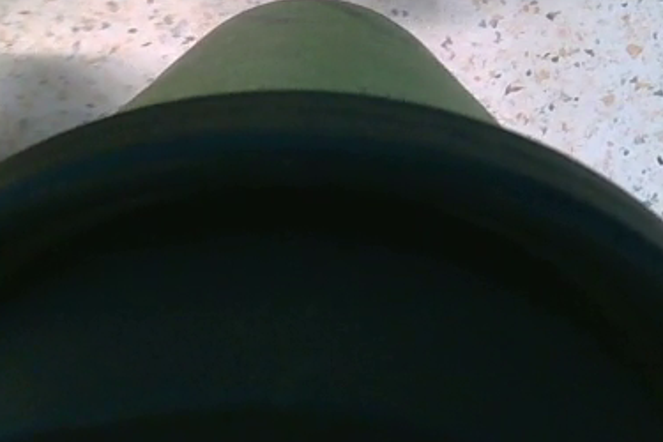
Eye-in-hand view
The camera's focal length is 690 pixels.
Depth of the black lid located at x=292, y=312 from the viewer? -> approx. 4.5 cm
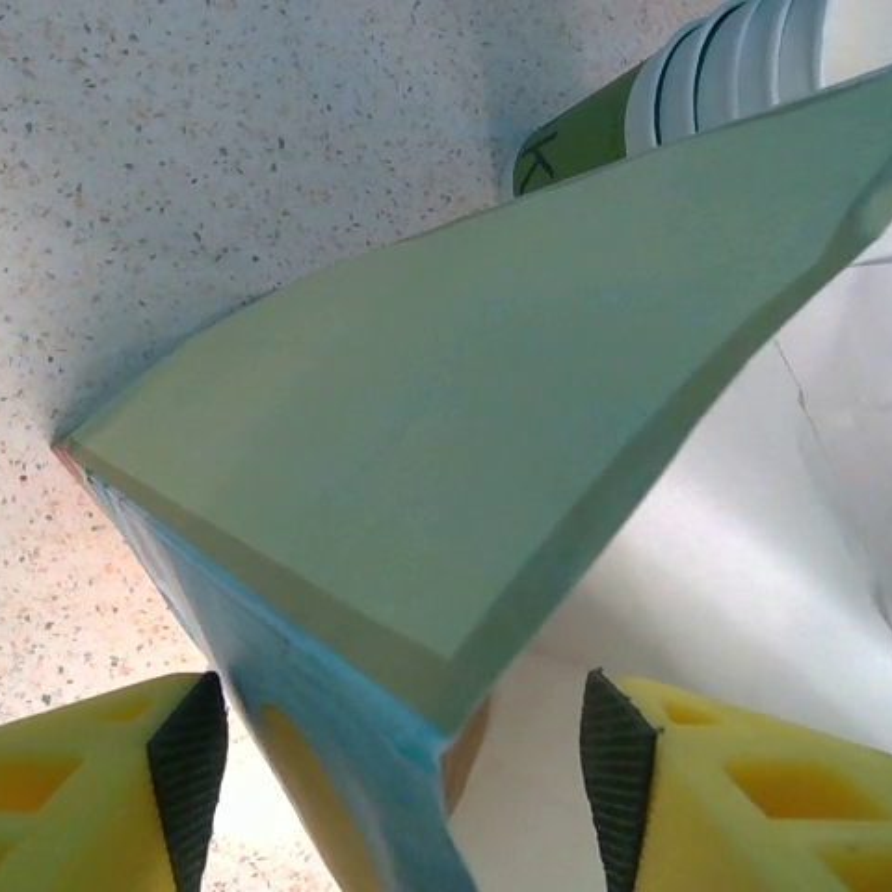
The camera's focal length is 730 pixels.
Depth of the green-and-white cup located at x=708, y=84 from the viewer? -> approx. 25.1 cm
